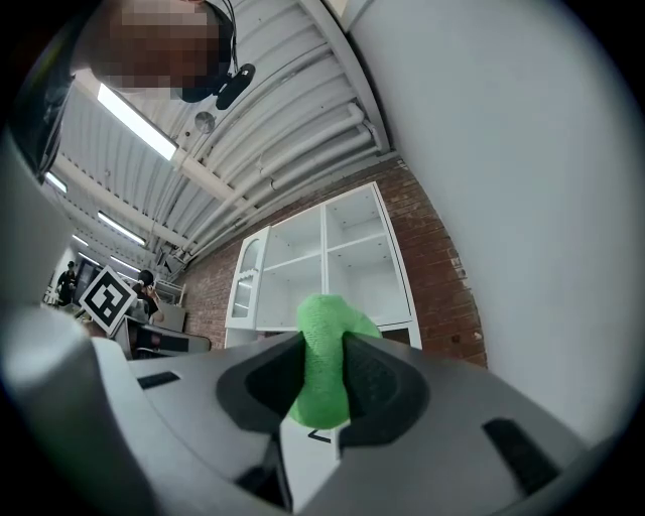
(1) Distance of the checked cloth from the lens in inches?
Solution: No checked cloth visible.
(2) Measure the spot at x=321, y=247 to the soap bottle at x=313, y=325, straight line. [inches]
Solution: No soap bottle in this image.
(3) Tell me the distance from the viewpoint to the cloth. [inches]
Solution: Approximately 3.7 in.
